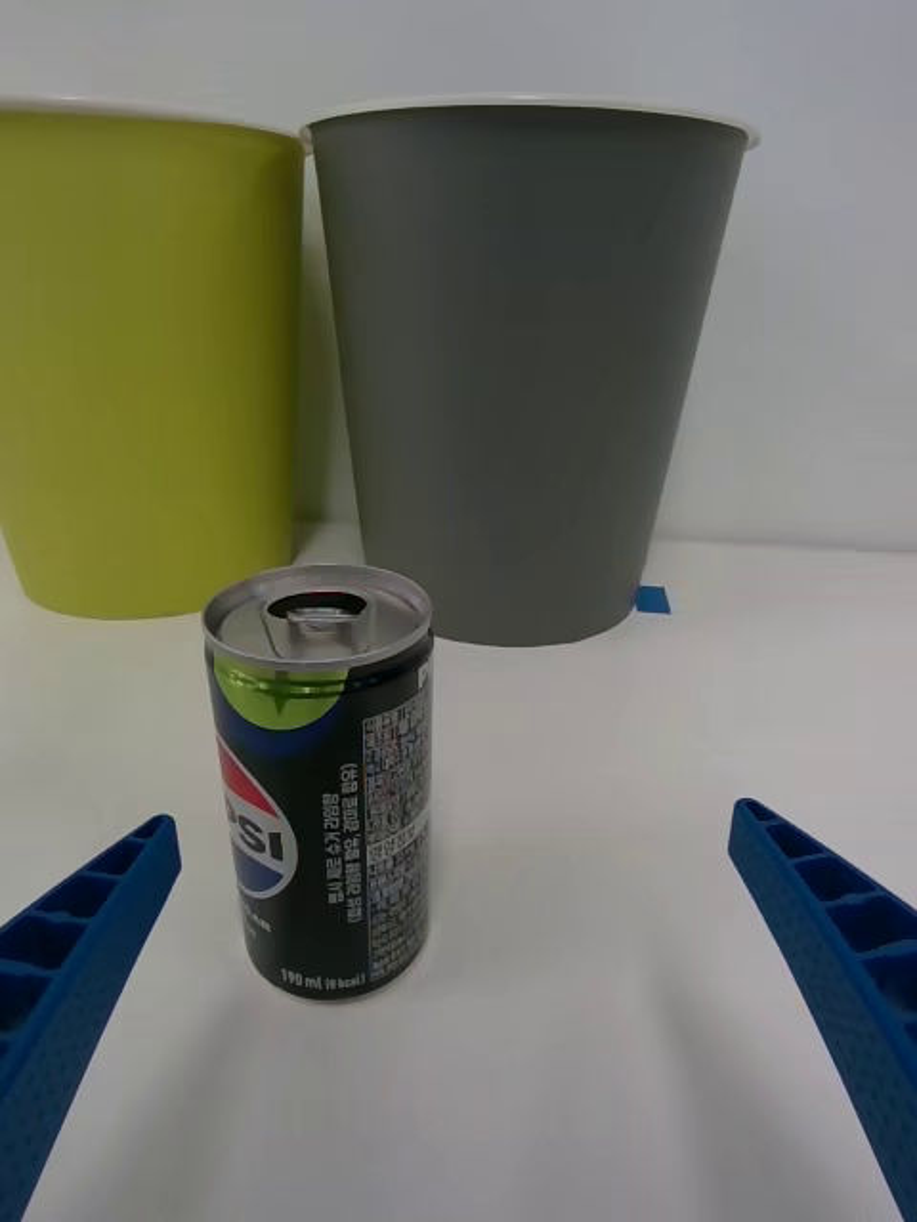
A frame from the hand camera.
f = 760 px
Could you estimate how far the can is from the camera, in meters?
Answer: 0.161 metres
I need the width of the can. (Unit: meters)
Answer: 0.049 metres
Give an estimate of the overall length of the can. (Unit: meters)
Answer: 0.111 metres
